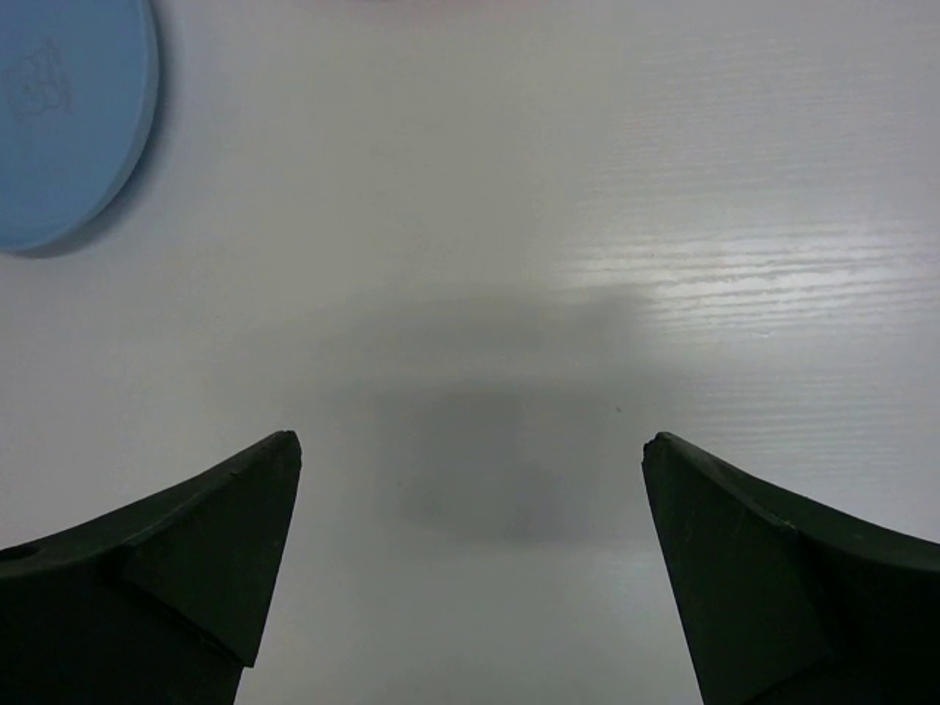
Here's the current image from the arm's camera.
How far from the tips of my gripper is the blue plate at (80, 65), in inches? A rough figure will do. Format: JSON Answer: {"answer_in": 13}
